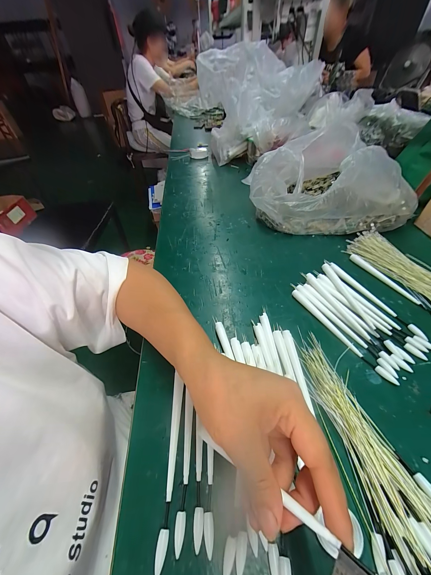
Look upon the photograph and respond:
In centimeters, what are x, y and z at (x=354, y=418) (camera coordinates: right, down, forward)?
(13.5, 12.6, 21.4)

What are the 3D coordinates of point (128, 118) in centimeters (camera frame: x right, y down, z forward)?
(-73.2, -142.4, 187.0)

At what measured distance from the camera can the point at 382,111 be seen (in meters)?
0.628

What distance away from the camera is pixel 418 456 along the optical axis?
8.24 inches

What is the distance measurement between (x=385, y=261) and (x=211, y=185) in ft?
1.543

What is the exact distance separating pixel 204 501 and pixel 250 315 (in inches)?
7.98

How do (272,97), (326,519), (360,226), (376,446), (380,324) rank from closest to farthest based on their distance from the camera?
1. (326,519)
2. (376,446)
3. (380,324)
4. (360,226)
5. (272,97)

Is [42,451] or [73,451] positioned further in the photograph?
[73,451]

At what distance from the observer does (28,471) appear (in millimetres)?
161

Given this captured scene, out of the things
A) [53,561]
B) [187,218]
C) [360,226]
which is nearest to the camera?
[53,561]

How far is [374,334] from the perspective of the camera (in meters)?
0.293

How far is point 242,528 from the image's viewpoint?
0.175m

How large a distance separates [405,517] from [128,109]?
2.490 meters

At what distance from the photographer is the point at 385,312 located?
317mm

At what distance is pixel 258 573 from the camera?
16.6 centimetres

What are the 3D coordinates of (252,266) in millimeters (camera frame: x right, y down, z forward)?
(66, -38, 398)

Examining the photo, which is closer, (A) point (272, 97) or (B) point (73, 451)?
(B) point (73, 451)

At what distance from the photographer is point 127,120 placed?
188.1cm

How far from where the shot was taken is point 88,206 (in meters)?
1.304

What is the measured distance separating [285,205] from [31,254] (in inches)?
14.64

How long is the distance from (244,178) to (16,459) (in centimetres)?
68.7
